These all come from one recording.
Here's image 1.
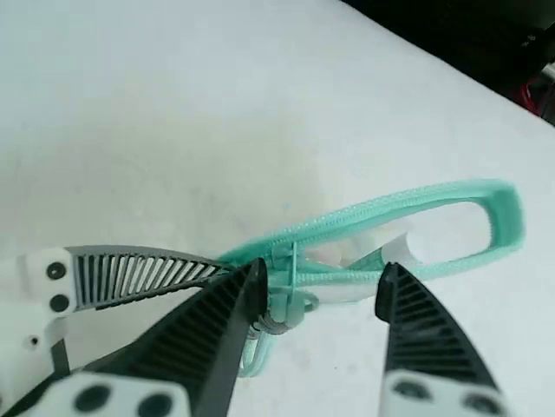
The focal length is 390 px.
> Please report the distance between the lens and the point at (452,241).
378 mm
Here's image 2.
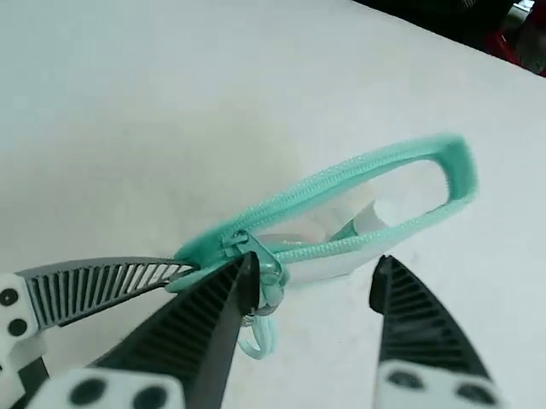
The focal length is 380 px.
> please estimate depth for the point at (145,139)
373 mm
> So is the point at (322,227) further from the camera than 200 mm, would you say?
yes
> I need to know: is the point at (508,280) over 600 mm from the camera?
no
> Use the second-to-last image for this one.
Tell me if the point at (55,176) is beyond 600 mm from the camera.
no
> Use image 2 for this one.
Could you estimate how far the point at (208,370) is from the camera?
90 mm
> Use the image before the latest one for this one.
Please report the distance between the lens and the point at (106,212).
350 mm
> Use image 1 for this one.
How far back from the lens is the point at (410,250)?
265 mm
